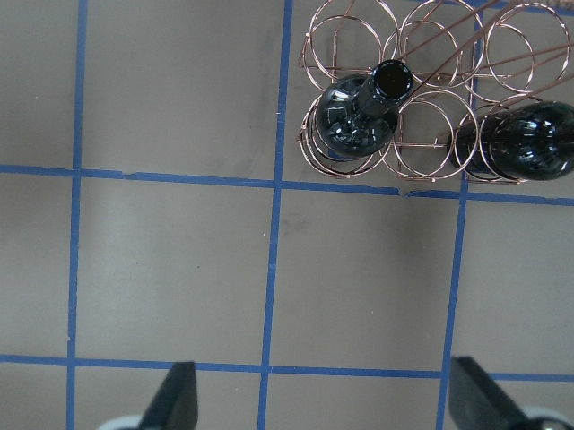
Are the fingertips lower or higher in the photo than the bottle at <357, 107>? lower
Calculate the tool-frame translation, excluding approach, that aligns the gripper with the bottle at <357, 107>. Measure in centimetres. right 4.1 cm, up 12.7 cm
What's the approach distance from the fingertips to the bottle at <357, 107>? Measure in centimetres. ~17.6 cm
